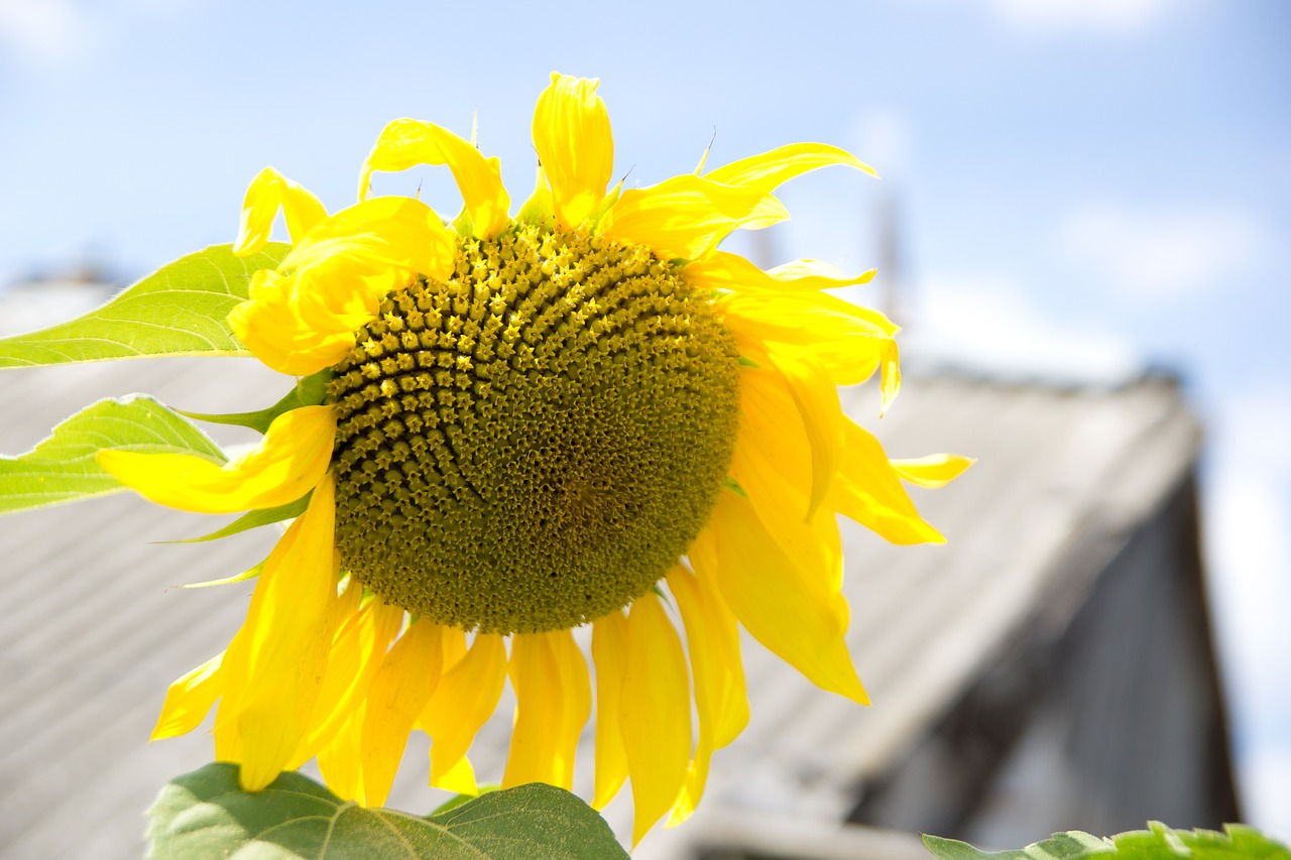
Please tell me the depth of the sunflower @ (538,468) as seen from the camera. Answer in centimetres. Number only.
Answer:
65.3
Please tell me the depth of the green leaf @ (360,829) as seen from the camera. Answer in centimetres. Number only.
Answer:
56.9
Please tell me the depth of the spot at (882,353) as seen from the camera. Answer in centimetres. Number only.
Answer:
68.9
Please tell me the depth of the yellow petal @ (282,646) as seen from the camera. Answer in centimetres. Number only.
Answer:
59.8
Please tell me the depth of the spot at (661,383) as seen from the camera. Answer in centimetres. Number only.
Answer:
66.9
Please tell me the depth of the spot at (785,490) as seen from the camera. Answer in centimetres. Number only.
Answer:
71.3
